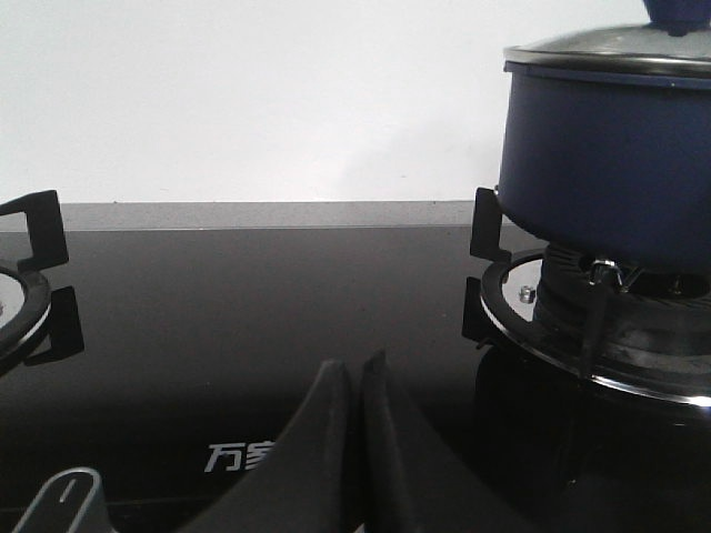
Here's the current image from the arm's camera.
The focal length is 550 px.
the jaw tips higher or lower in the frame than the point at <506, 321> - Lower
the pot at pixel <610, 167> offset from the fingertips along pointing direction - 0.14 m
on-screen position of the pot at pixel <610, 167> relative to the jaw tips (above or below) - Above
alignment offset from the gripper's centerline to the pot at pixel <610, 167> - Right 0.12 m, up 0.02 m
